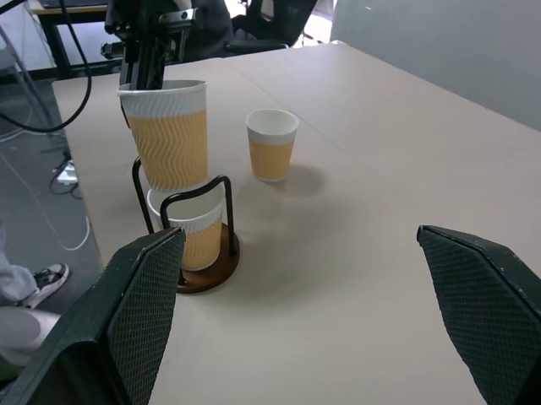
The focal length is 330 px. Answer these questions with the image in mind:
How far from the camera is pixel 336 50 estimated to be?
0.954 metres

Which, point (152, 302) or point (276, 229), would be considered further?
point (276, 229)

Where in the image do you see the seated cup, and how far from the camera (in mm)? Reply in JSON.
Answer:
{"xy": [200, 229], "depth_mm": 310}

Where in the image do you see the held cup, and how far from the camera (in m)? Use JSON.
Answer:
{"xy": [166, 132], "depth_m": 0.251}

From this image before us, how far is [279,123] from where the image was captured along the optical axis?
46.4 centimetres

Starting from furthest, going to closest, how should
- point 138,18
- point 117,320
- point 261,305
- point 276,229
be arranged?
point 276,229
point 261,305
point 138,18
point 117,320

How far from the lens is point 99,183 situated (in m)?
0.461

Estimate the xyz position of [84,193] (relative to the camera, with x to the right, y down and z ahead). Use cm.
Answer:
(-24.3, -1.4, 44.4)

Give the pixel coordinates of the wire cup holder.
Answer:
(226, 260)

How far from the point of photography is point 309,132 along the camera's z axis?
583 mm

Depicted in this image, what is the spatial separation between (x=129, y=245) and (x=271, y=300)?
0.273 m

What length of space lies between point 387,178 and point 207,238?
30.4 cm

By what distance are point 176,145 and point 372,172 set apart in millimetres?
338

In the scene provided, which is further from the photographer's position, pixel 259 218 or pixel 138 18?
pixel 259 218

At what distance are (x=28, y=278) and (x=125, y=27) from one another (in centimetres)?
121.3

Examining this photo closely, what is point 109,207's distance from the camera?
1.395 feet

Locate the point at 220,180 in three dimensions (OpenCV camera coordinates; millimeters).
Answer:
(-40, -21, 286)

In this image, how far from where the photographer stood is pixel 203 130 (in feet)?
0.890

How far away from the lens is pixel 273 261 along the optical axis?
1.228 ft

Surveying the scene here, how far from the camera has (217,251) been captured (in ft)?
1.182
